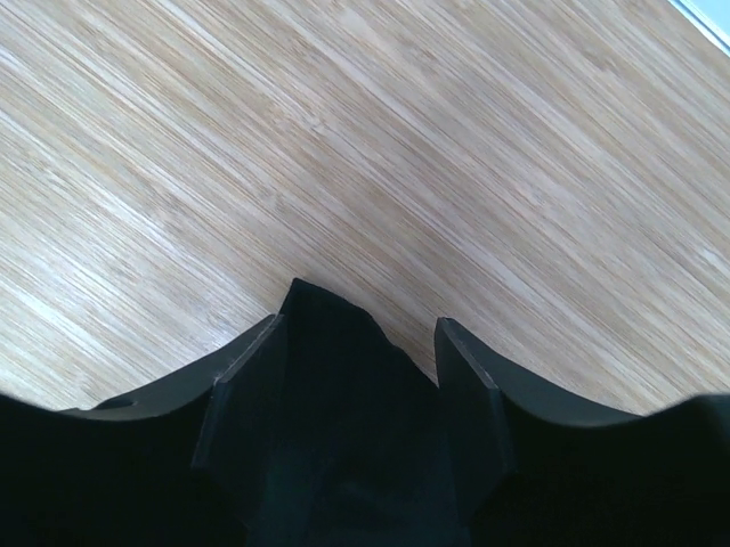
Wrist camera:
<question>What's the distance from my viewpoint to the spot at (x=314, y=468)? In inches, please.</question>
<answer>It's roughly 6.0 in from the lens.</answer>
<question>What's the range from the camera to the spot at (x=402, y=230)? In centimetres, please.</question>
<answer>The depth is 15.4 cm.</answer>
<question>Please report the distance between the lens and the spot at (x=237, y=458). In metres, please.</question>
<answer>Close to 0.093 m.</answer>
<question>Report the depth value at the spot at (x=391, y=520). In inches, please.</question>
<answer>6.1 in or so.</answer>
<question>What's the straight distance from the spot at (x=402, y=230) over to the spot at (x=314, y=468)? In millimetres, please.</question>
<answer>It's about 87 mm.</answer>
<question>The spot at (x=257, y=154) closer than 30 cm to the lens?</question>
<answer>Yes.</answer>
